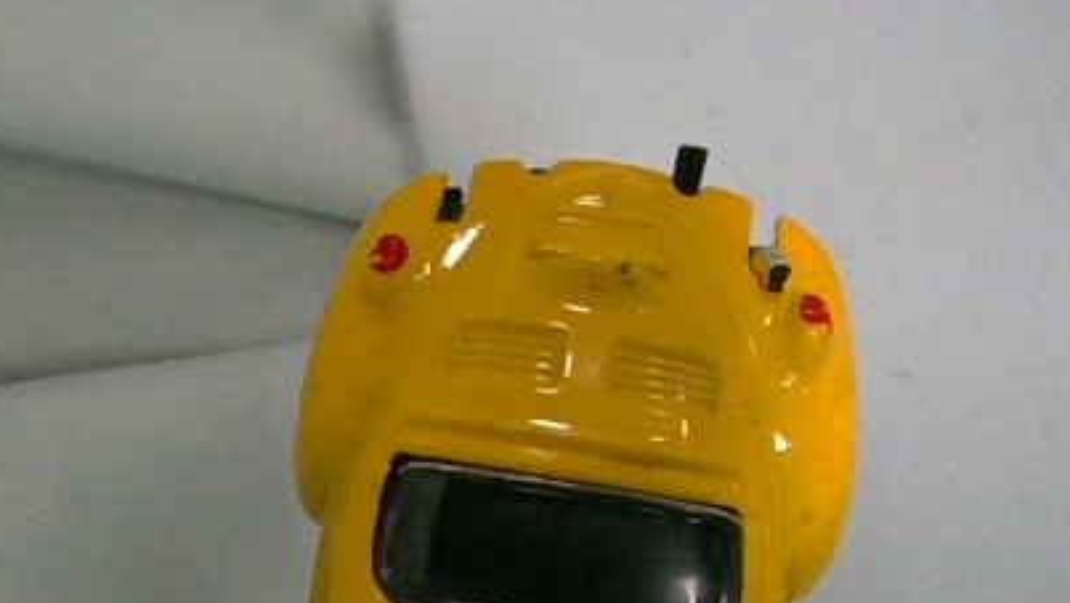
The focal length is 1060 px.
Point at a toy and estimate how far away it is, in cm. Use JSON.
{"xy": [577, 426], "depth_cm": 8.2}
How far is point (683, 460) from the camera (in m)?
0.080
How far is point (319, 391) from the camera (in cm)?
9.6
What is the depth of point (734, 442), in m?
0.082
